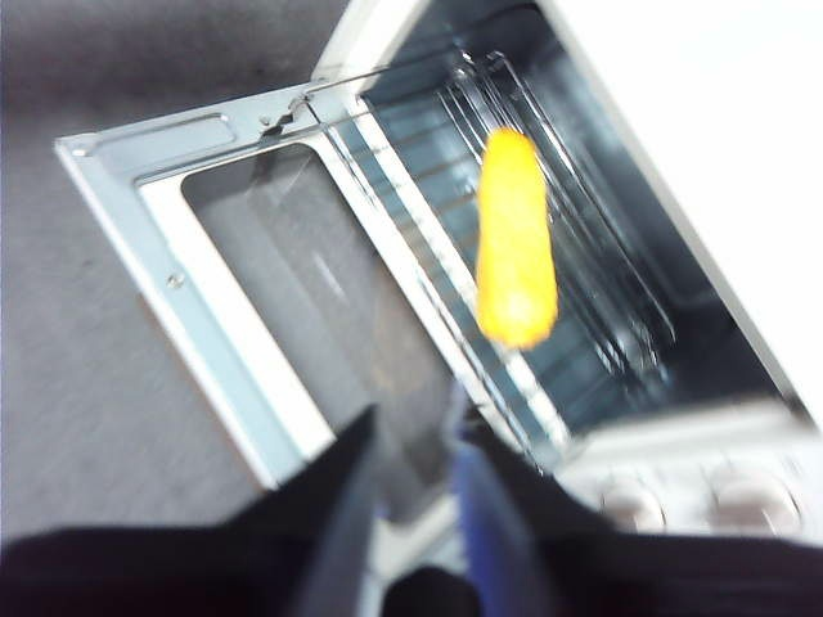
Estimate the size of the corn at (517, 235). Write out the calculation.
True size: about 12.7 cm
Edge pixels: (517, 131), (517, 348)
Apparent size = 348 - 131 = 217 px
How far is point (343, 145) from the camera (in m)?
0.363
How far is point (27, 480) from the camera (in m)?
0.264
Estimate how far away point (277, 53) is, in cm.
41.0
